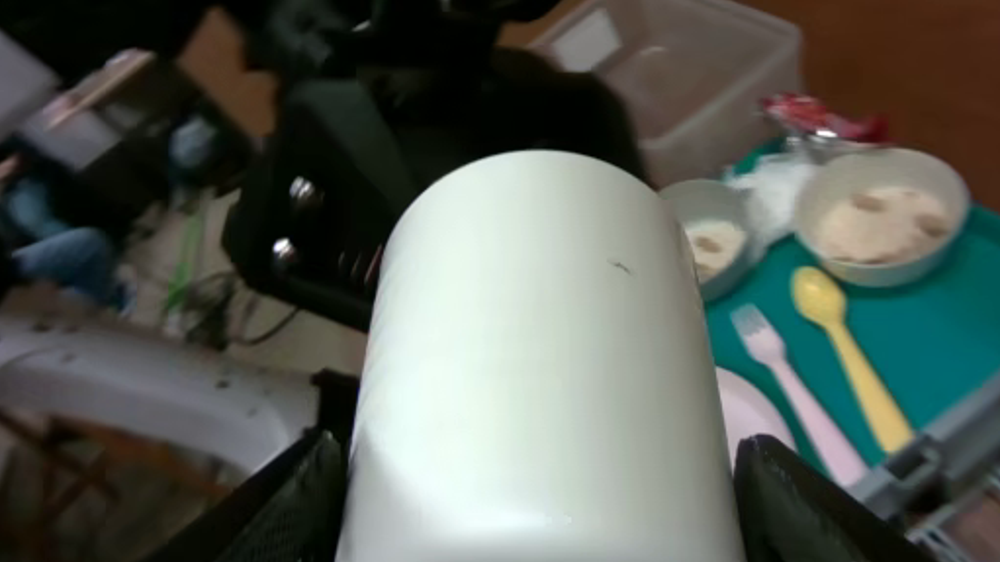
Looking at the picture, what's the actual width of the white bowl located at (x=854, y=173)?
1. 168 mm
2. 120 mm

2

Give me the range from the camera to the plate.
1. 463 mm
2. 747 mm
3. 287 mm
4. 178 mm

1

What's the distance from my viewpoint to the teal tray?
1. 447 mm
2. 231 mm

1

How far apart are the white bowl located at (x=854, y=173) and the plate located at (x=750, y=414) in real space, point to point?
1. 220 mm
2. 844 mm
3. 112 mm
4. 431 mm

1

